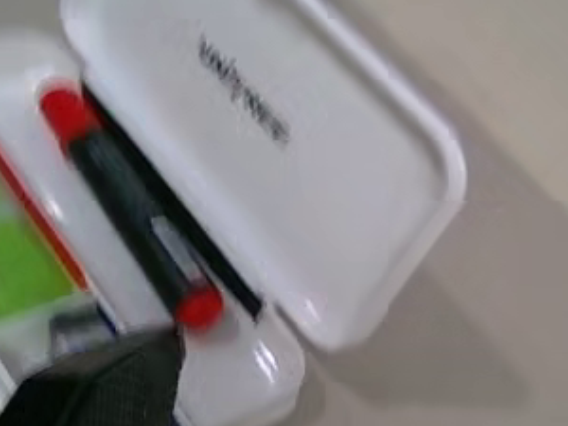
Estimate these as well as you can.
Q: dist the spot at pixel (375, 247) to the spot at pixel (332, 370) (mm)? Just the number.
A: 56
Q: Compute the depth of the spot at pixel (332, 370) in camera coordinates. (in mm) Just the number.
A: 261
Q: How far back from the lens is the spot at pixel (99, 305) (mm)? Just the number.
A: 247
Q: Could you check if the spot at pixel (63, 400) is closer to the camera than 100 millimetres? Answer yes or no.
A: yes
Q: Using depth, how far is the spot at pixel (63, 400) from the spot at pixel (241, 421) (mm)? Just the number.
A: 169
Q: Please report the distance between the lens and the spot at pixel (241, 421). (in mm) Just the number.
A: 233
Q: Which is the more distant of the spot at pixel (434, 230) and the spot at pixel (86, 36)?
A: spot at pixel (86, 36)
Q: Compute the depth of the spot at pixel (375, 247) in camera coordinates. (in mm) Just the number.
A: 230
